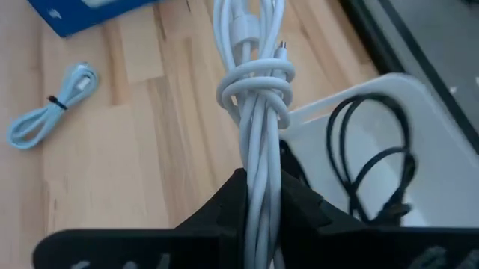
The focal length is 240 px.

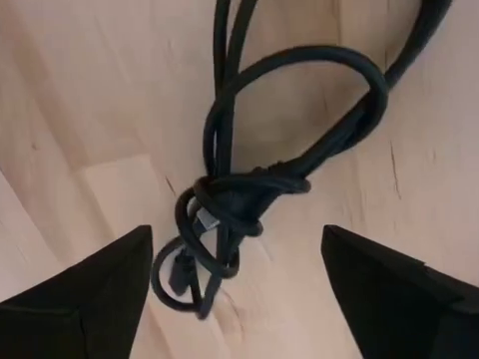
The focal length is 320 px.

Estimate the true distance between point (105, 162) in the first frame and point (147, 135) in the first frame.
approx 4.8 cm
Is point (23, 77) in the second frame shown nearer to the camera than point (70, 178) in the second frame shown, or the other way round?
It looks like point (23, 77) in the second frame shown is nearer.
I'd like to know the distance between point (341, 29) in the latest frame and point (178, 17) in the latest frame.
Around 6.1 cm, point to point.
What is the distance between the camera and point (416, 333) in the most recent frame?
About 7.0 cm from the camera.
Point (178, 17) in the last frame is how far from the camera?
12.3 cm, roughly.
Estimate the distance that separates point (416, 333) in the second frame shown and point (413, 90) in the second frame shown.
Estimated: 8.9 cm.
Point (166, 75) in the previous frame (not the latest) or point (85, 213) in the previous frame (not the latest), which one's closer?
Point (85, 213) in the previous frame (not the latest), by the look of it.
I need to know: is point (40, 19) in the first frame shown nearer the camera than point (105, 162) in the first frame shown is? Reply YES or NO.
NO
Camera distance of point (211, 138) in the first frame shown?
Looks like 25.7 cm.
